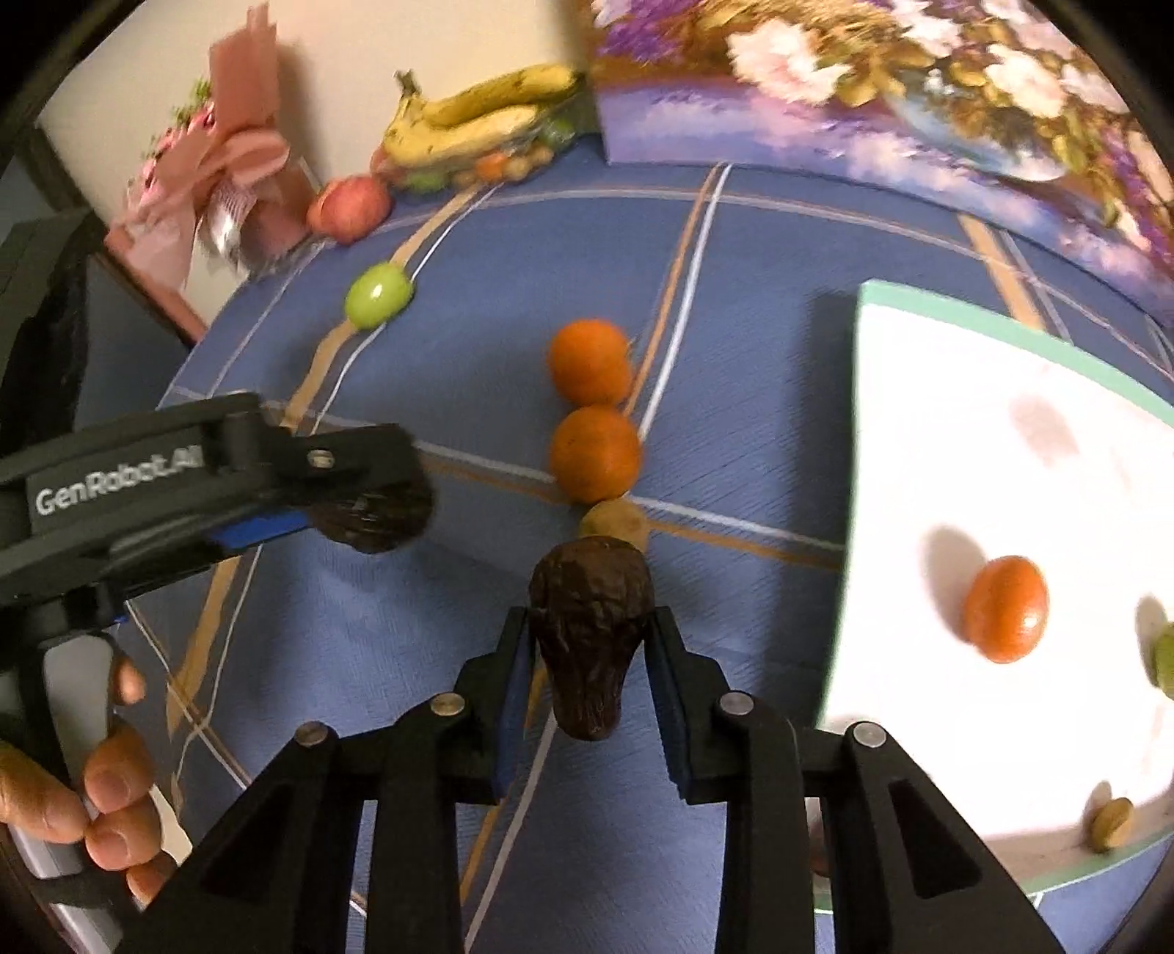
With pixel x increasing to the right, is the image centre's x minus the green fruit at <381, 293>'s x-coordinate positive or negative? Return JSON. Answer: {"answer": "positive"}
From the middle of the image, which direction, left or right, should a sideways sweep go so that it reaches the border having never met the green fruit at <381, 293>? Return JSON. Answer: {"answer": "right"}
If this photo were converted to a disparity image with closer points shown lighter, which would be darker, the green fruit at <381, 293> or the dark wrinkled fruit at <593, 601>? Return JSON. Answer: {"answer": "the green fruit"}
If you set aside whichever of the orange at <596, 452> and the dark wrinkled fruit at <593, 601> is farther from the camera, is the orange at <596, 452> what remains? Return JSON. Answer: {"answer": "no"}
